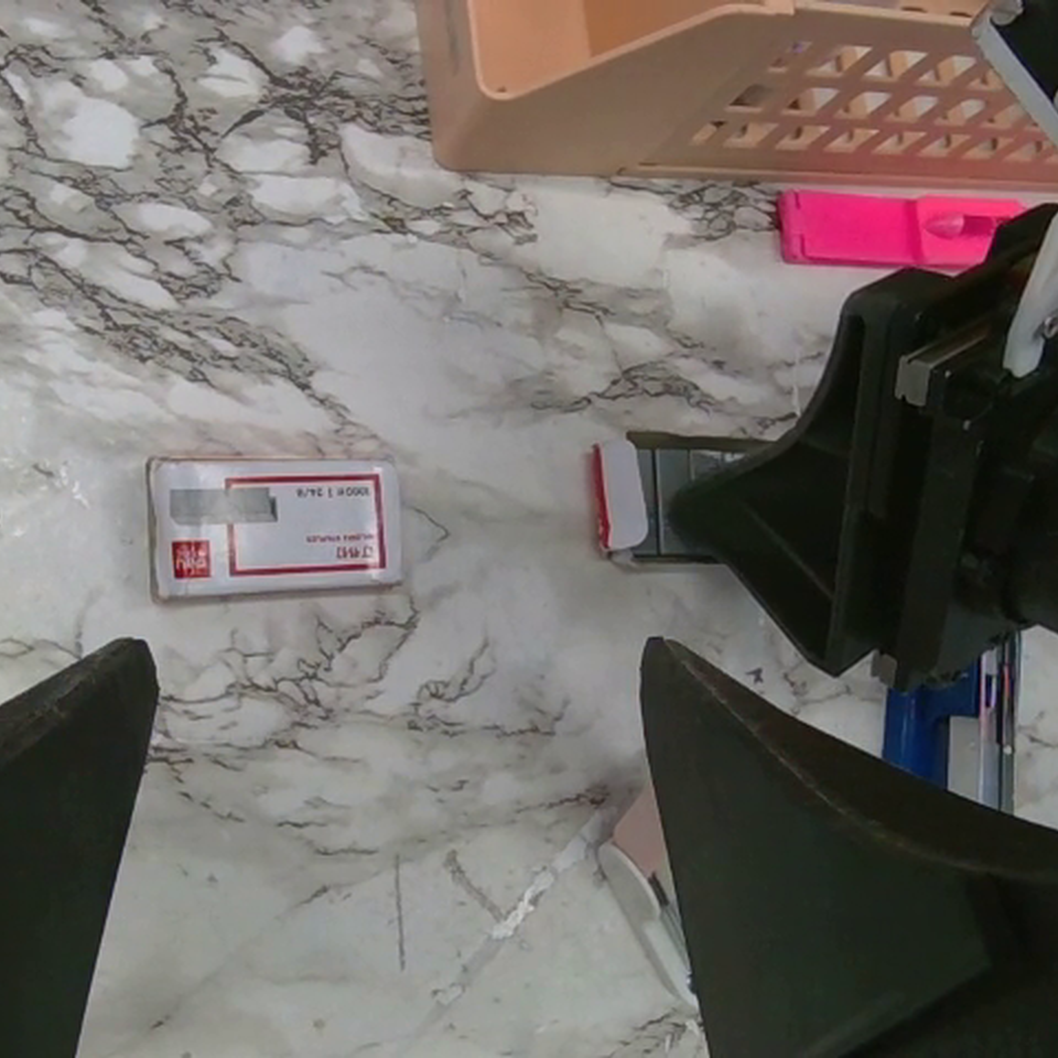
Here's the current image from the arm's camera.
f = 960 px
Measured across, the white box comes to 0.036 m.
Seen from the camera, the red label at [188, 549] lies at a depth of 0.253 m.
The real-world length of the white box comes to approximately 0.067 m.
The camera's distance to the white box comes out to 0.260 m.
